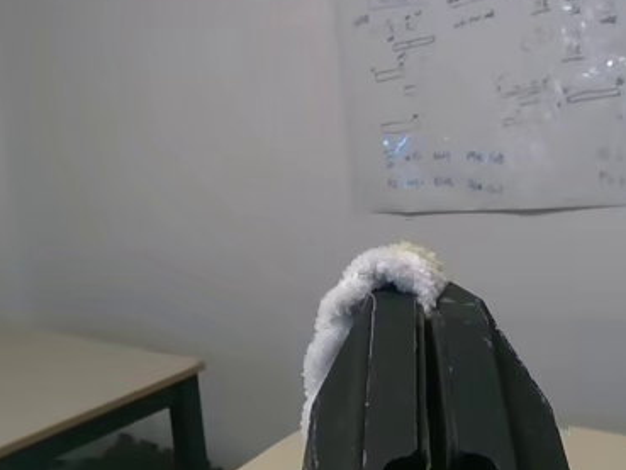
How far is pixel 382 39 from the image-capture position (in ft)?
4.501

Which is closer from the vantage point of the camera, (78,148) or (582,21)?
(582,21)

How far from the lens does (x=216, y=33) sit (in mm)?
1620

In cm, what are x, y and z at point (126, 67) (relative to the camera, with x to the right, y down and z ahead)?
(-50.5, -45.5, 181.4)

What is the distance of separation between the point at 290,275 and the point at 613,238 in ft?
2.431

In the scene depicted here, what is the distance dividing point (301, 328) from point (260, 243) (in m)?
0.228

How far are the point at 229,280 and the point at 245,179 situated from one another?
0.272 metres

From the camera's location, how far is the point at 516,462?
0.078 m

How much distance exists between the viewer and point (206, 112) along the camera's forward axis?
167.7 cm

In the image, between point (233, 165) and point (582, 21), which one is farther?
point (233, 165)

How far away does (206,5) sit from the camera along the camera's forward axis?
63.96 inches

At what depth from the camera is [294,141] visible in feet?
5.038

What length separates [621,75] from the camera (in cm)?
111.7

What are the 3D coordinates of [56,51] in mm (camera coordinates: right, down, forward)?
(-750, -537, 1964)

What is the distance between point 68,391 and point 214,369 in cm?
57.5

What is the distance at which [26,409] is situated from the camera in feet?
3.915

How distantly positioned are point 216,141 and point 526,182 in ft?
2.572

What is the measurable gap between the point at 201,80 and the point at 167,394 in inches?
30.46

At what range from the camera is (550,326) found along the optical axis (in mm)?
1255

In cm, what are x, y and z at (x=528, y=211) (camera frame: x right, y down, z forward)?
(40.8, -4.4, 124.8)

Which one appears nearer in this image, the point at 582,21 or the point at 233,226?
the point at 582,21
